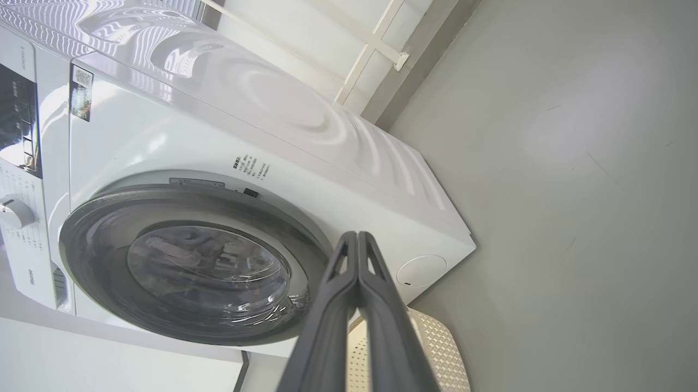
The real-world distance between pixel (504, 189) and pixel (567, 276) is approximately 8 inches.
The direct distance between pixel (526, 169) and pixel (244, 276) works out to 23 inches.
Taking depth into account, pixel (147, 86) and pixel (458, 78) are 32 inches apart.
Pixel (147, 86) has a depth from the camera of 12 inches.
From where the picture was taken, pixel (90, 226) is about 14 inches away.
